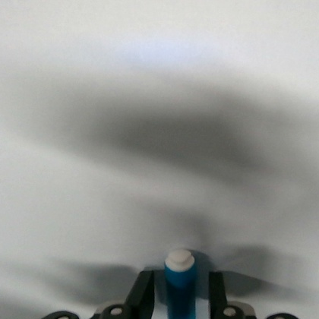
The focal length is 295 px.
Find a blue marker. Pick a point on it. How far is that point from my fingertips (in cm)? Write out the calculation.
Where the fingertips would meet: at (183, 290), depth ≈ 16.4 cm
Blue marker: at (179, 304), depth ≈ 14.9 cm
Forward = object depth - fingertip depth = 14.9 - 16.4 = -1.5 cm
Right of the fingertips ≈ -0.1 cm
Down from the fingertips ≈ 0.1 cm
Distance = √(forward² + right² + down²) = √((-1.5)² + (-0.1)² + 0.1²) = 1.5 cm
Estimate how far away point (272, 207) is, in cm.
15.0
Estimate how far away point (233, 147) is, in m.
0.141
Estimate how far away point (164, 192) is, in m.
0.149
